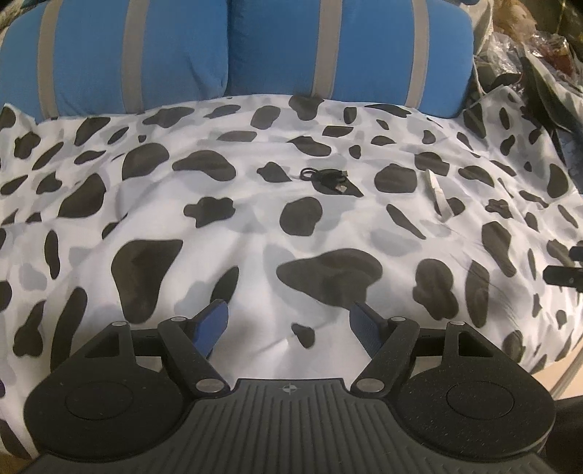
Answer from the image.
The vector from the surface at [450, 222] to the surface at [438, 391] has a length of 0.344 metres.
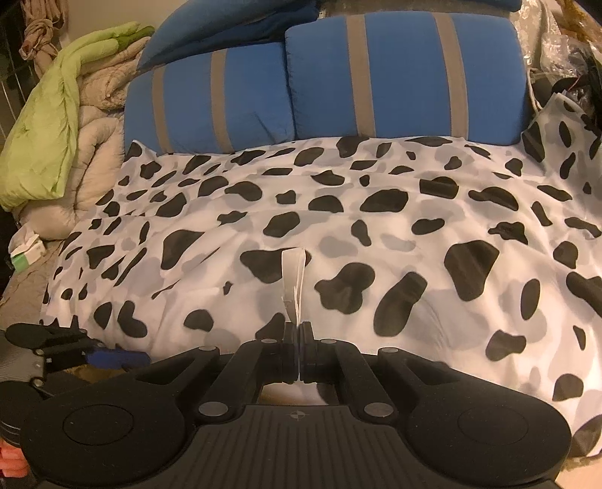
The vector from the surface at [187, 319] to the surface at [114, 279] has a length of 0.214 metres.
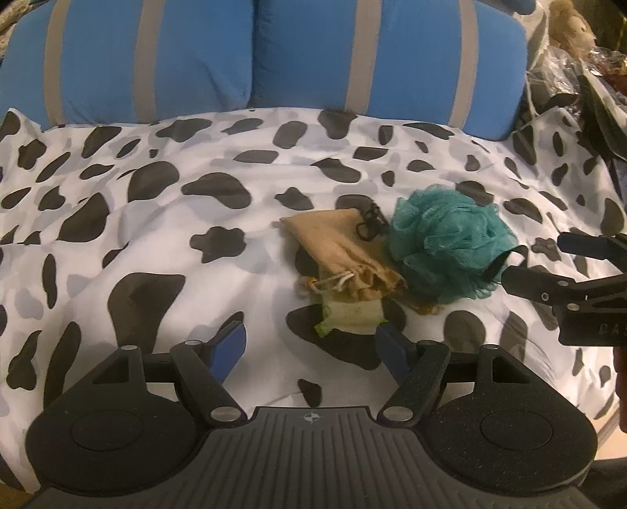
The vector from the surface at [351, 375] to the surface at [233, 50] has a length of 0.519 metres.
